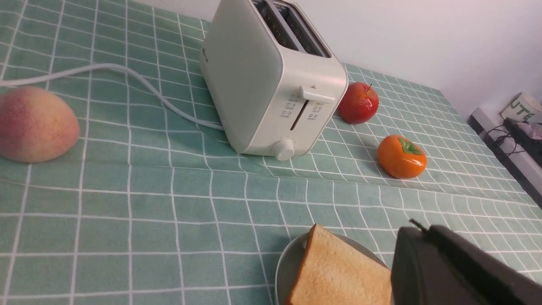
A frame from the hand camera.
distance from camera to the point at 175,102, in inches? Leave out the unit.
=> 22.1
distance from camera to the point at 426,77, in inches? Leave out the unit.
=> 44.1
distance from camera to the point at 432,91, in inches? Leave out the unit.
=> 47.2
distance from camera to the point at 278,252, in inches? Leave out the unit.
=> 18.5
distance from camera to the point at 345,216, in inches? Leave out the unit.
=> 22.6
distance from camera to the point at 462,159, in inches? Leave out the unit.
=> 36.6
